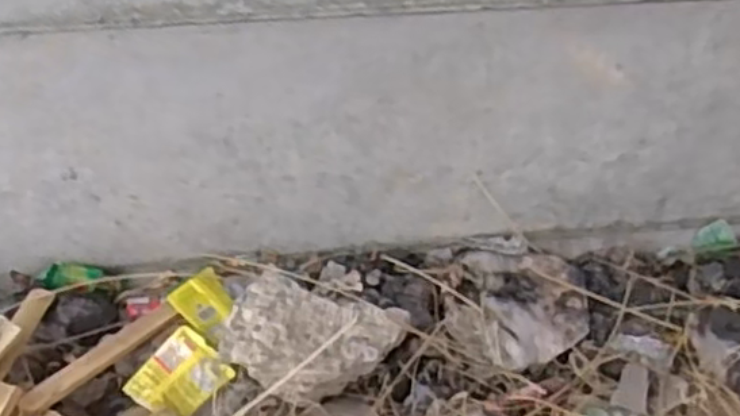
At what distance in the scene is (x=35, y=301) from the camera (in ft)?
3.799

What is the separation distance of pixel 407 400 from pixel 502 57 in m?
0.473

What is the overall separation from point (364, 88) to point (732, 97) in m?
0.546

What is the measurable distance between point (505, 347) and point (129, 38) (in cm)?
63.9

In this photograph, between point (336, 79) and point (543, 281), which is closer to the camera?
point (336, 79)

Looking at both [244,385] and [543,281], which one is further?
[543,281]

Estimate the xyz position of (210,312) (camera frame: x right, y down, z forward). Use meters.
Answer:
(-0.226, 0.149, 1.205)

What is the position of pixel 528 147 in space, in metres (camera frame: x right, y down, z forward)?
(0.226, -0.087, 1.262)

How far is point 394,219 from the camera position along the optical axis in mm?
1293

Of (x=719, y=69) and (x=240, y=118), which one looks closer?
(x=240, y=118)

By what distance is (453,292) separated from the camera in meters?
1.234

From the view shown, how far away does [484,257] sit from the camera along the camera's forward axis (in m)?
1.313

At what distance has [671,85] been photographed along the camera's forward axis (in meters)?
1.260

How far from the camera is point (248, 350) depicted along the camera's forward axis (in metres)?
1.090

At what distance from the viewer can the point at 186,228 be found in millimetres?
1225

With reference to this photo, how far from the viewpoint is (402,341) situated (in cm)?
116.1

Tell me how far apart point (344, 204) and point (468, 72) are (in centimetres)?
26.0

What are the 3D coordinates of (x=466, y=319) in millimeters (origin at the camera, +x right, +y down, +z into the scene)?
(131, 154, 1205)

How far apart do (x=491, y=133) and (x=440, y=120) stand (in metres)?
0.080

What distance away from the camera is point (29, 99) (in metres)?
1.078

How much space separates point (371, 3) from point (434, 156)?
26.1 cm
